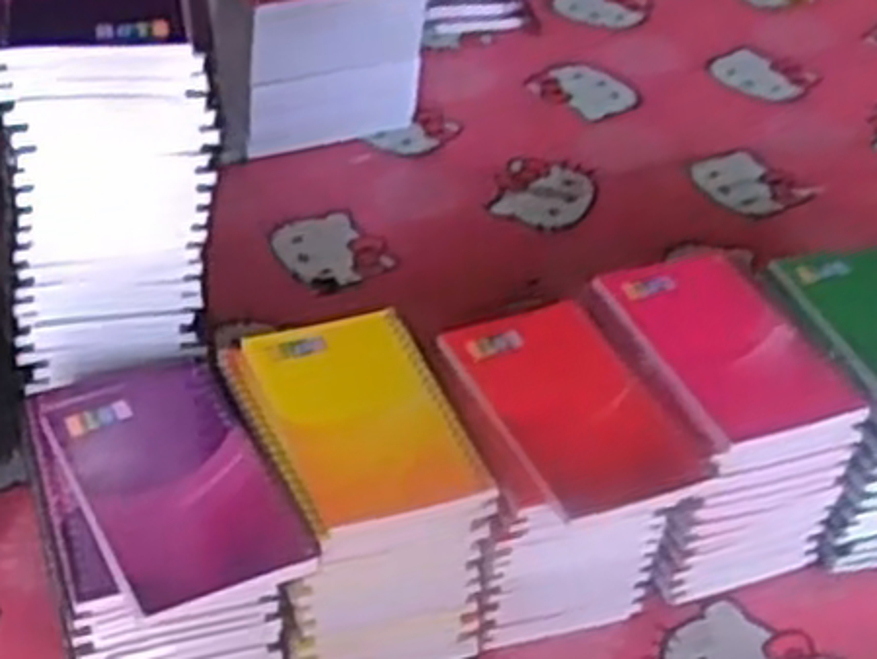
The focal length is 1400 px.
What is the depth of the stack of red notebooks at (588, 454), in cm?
70.3
